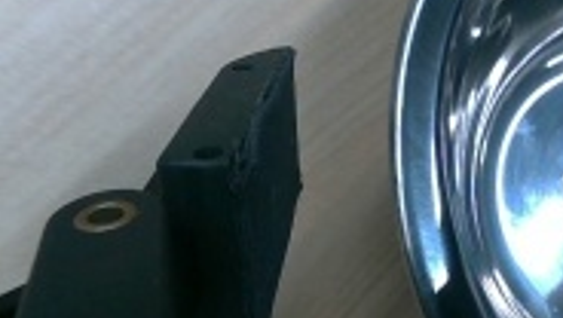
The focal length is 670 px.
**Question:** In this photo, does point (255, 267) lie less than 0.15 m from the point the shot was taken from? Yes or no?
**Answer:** yes

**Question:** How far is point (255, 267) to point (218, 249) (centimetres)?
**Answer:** Roughly 0.7 cm in a straight line.

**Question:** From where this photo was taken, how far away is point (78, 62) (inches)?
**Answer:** Depth: 5.6 in.

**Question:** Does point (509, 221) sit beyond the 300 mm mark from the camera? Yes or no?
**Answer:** no

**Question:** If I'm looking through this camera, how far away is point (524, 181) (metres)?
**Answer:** Point (524, 181) sits about 0.136 m away.

